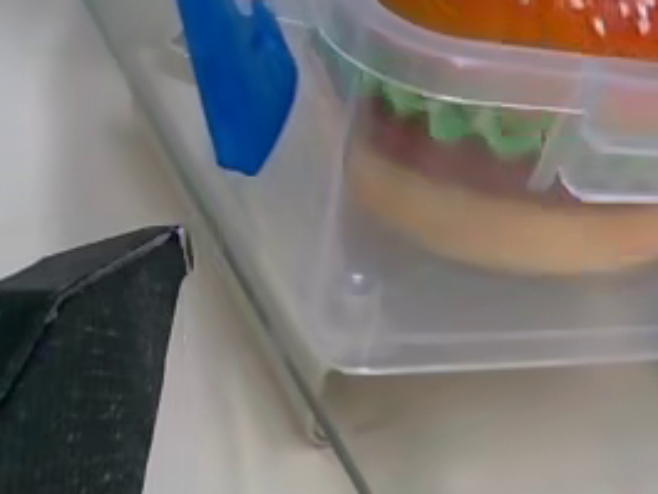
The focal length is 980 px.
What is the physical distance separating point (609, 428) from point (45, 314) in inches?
6.36

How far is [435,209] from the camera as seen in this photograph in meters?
0.177

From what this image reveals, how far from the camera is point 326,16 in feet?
0.477

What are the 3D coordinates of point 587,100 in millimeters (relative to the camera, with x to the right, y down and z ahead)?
(38, -22, 141)

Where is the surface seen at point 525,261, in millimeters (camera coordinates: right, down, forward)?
(37, 3, 185)

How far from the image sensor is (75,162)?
26.5 centimetres

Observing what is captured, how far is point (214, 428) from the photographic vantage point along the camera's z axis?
0.200 meters

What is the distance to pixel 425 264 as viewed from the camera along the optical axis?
0.610 ft

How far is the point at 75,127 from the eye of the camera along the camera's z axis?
0.910 feet

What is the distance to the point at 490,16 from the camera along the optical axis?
0.172 meters

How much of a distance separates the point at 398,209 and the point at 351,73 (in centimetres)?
3.2

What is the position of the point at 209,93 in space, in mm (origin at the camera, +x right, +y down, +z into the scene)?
(-22, -30, 194)

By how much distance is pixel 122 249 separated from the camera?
0.305ft

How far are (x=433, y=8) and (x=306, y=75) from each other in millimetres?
26

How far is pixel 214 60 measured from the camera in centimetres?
19.7

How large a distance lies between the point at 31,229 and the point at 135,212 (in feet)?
0.078

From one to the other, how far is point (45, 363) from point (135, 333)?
0.018 metres
